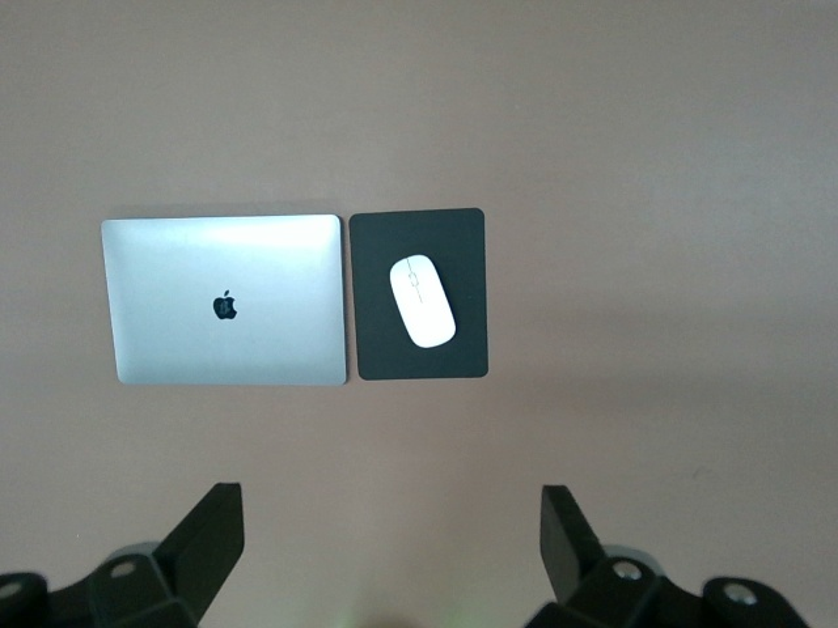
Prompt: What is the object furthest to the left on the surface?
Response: A closed silver laptop

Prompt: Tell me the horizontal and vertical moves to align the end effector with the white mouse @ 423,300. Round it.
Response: Right 1cm, then up 5cm.

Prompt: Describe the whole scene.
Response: A closed silver laptop with a dark apple logo lies on a plain beige surface, with a dark mouse pad just to its right. A white computer mouse rests on the pad, tilted slightly. Two black gripper fingers reach in from the bottom corners, and the right side of the surface is empty.

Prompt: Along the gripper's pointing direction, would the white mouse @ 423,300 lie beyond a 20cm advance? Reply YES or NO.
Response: YES.

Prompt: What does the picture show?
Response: A closed silver laptop lies beside a white computer mouse on a dark mouse pad, seen from above with black gripper fingers at the bottom edge.

